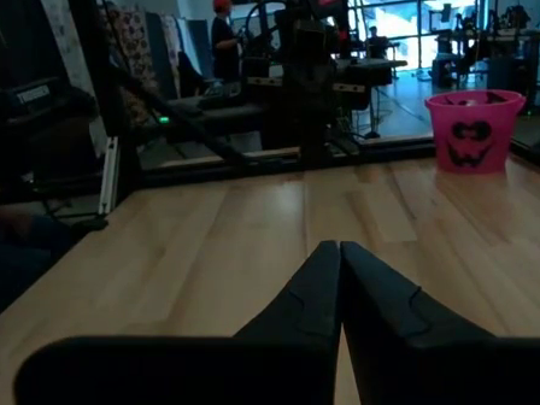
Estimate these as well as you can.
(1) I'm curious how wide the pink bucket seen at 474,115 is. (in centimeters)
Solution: 11.9
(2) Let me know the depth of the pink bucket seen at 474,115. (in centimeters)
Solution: 60.1
